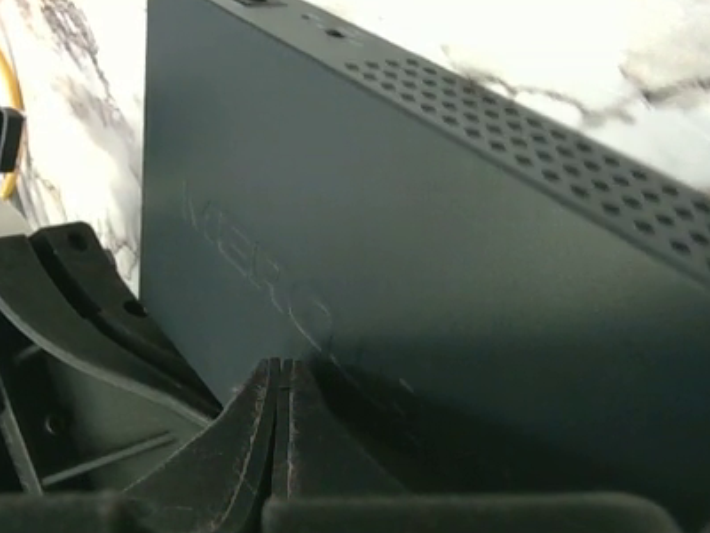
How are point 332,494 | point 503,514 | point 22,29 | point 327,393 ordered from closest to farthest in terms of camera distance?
1. point 503,514
2. point 332,494
3. point 327,393
4. point 22,29

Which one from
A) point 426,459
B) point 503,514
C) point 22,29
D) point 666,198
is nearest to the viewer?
point 503,514

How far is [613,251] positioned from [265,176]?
0.076 meters

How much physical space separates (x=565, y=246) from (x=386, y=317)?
0.039 metres

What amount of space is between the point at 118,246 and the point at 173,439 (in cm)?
12.5

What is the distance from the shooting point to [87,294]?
22.0cm

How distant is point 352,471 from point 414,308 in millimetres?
38

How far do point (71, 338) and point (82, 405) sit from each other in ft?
0.074

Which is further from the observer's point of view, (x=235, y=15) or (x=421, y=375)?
(x=235, y=15)

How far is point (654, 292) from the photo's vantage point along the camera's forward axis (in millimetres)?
85

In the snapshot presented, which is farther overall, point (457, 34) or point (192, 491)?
point (457, 34)

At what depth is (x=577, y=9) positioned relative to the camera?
112 millimetres

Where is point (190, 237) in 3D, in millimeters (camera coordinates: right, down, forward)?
(-42, -7, 175)

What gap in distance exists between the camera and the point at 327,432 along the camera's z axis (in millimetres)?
99

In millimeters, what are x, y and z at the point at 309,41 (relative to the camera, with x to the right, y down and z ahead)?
(-9, -43, 133)

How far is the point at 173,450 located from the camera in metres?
0.195

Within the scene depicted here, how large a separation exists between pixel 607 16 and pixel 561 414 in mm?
60

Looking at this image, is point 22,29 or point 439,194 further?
point 22,29

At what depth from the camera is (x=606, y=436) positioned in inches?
3.67

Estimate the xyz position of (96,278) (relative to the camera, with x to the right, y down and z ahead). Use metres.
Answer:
(-0.087, 0.004, 0.229)

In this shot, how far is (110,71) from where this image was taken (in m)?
0.258

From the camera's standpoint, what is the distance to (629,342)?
0.290 ft

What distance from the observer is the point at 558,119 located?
119 millimetres
